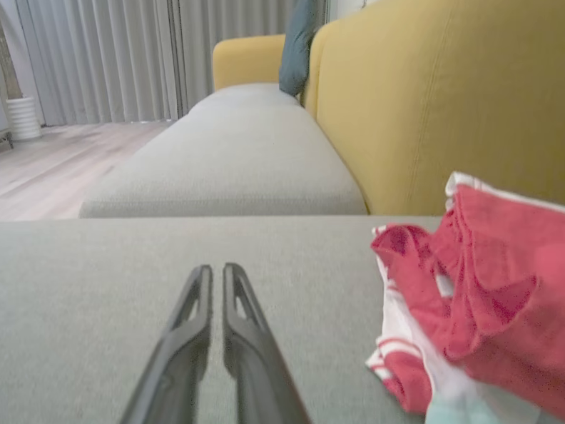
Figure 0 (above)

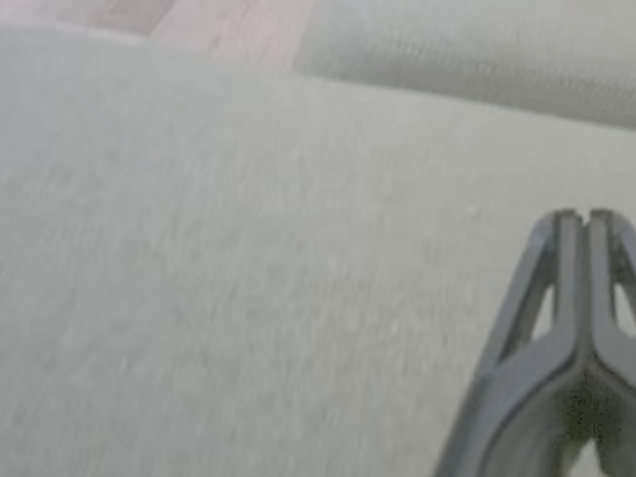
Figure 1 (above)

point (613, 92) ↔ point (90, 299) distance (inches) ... 17.9
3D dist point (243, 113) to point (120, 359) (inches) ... 6.8
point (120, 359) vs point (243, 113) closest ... point (120, 359)
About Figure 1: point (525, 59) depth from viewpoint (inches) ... 24.3
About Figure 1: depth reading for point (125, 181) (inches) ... 14.0
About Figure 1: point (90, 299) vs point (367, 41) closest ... point (90, 299)
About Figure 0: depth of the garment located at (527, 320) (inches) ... 6.4
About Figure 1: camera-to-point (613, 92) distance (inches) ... 24.0
